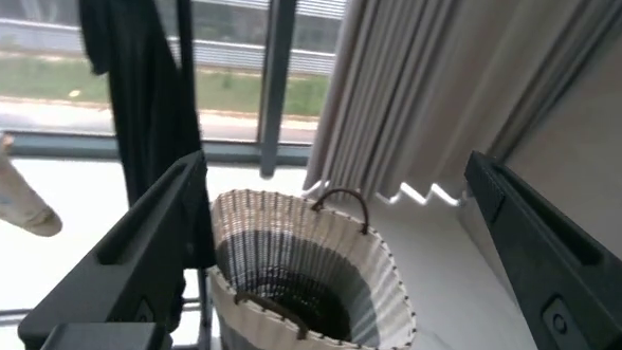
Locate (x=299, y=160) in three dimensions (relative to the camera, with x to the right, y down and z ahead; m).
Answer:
(-0.051, -0.069, 1.609)

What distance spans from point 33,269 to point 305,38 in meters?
1.17

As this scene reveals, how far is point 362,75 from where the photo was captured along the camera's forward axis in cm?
112.9

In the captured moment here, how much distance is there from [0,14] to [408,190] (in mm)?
1696

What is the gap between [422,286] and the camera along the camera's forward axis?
1255mm

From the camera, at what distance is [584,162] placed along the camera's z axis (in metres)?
1.14

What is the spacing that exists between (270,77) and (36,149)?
3.314 ft

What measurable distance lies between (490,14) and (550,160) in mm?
583

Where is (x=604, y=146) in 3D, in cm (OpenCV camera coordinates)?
(93.5, -9.1, 108.5)

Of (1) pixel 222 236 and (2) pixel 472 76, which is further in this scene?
(2) pixel 472 76

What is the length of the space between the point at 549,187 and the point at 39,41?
1.91 m

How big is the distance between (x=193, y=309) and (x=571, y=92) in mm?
1511

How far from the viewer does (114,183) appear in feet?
4.45

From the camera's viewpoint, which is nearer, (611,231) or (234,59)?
(611,231)

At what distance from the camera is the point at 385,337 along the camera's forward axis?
2.463 feet

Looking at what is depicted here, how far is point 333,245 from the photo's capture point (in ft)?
3.00

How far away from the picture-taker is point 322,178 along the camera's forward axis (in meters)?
1.47

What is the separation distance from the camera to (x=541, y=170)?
50.77 inches

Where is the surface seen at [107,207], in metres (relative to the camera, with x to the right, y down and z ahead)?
(-0.758, 0.122, 1.265)

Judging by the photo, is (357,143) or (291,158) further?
(291,158)

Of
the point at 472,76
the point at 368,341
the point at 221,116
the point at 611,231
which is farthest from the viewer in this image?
the point at 221,116

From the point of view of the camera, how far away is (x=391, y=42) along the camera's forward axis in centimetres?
105.6

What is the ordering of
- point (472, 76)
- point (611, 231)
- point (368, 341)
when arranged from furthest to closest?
point (472, 76) > point (611, 231) > point (368, 341)
